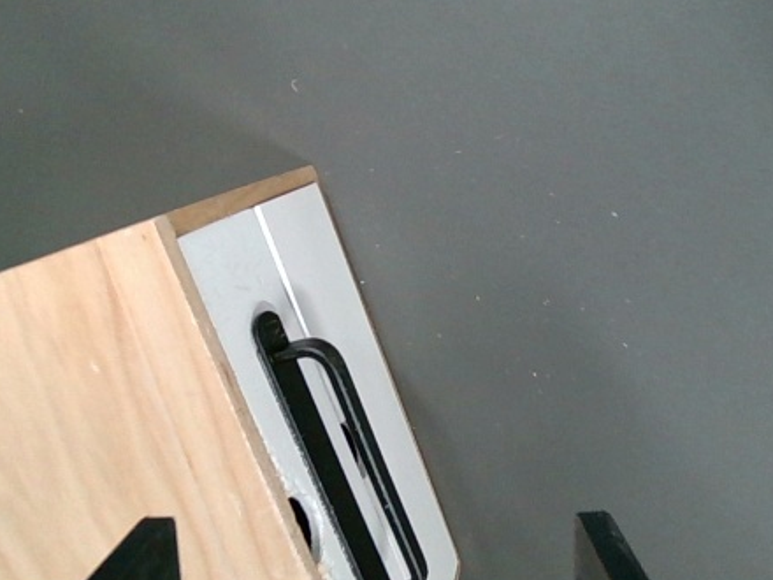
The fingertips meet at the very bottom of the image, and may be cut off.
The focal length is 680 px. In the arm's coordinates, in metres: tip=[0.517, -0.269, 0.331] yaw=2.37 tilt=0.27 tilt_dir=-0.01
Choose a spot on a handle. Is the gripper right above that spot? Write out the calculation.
Handle: pixel (281, 354)
Where the gripper would land: (500, 259)
Error right in the picture: about -0.099 m
Error up in the picture: about -0.017 m
Picture right, in the arm's axes = (cos(yaw), sin(yaw)) = (cos(2.37), sin(2.37)) = (-0.717, 0.697)
Picture up, in the arm's axes = (-sin(yaw), cos(yaw)) = (-0.697, -0.717)
Move = error right * picture right + error up * picture up = -0.099 * (-0.717, 0.697) + (-0.017) * (-0.697, -0.717) = (0.083, -0.057) m
New position = tip + move = (0.517, -0.269) + (0.083, -0.057) = (0.600, -0.326) m
Length of the move = sqrt(0.083^2 + (-0.057)^2) = 0.101 m
Lined up (within 0.02 m)? 0.101 >= 0.02, so no
